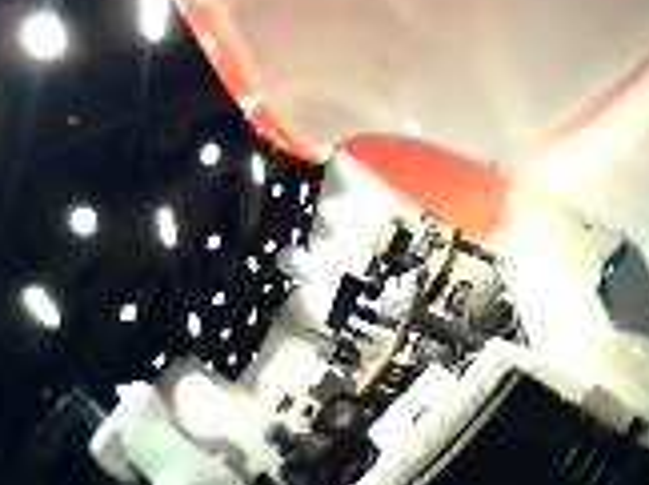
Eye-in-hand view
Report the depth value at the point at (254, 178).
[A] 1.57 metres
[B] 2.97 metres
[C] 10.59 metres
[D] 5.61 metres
D
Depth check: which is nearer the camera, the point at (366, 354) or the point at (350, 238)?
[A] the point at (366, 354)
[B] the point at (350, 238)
A
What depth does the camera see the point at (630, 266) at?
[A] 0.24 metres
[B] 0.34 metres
A
